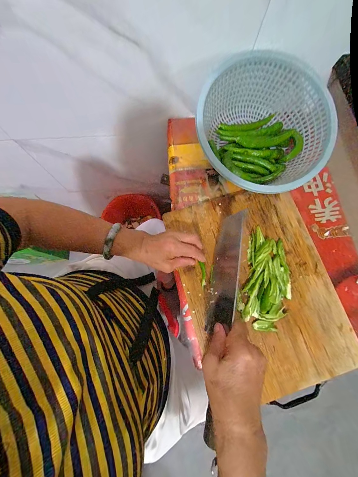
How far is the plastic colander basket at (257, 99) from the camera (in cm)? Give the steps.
Endpoints: (266, 50), (266, 194)
Actual size ≈ 30.1 cm
Size in pixels = 194 − 50 = 144 px
Focal length ≈ 190 px
Depth = focal length × actual size ÷ size in pixels = 190 × 30.1 ÷ 144 = 39.7 cm
